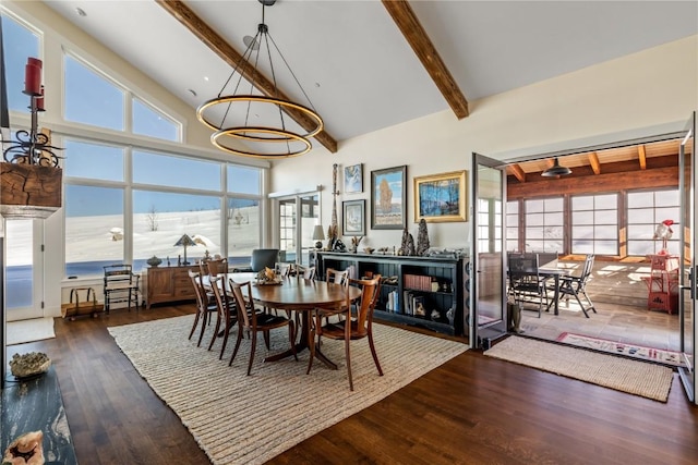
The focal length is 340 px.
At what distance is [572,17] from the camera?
332 cm

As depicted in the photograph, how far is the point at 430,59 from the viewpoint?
4.04m

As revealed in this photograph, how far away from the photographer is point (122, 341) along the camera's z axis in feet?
13.7

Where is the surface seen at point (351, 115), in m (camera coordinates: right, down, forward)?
(0.05, -2.04, 5.88)

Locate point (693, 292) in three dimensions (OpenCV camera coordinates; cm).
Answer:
(278, 48, 272)

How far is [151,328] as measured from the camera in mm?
4770

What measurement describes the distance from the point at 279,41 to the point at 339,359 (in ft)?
14.1

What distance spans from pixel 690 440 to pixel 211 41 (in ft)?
21.2

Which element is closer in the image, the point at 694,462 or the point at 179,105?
the point at 694,462

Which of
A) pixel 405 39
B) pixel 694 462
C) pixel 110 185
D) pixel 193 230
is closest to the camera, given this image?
pixel 694 462

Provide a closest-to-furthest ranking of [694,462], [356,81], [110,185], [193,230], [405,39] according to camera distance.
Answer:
[694,462] < [405,39] < [356,81] < [110,185] < [193,230]

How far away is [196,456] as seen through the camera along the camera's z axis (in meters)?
2.06

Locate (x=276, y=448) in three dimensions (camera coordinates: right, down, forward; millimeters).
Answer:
(-457, 1360, 2123)

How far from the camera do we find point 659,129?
3332 millimetres

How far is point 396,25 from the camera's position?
3936mm

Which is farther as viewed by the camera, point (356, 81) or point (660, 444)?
point (356, 81)

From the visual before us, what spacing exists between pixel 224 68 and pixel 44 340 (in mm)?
4665

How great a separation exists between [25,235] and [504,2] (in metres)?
7.39

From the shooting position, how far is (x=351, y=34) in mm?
4273

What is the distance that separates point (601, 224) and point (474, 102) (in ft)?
14.2

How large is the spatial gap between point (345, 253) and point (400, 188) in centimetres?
146

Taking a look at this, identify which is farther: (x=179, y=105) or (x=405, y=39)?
(x=179, y=105)

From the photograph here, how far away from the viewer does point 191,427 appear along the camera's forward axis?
2.34 meters
